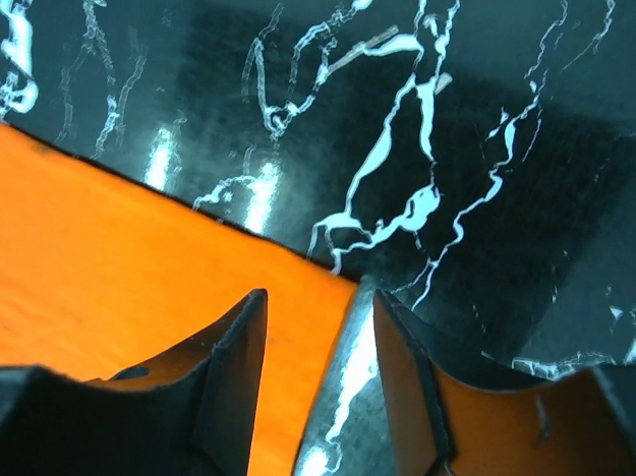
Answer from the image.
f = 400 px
What is the depth value of the spot at pixel column 266, row 224? Give it in cm. Reply in plain English. Answer: The camera is separated from the spot at pixel column 266, row 224 by 18.8cm.
Depth estimate for the spot at pixel column 583, row 58, please. Give it in cm. Reply in plain English. Answer: The distance from the camera to the spot at pixel column 583, row 58 comes out to 13.7cm.
How far does the camera sit from the spot at pixel column 300, row 329? Give it in cm. Reply in plain English. Answer: The scene depth at the spot at pixel column 300, row 329 is 19.5cm.
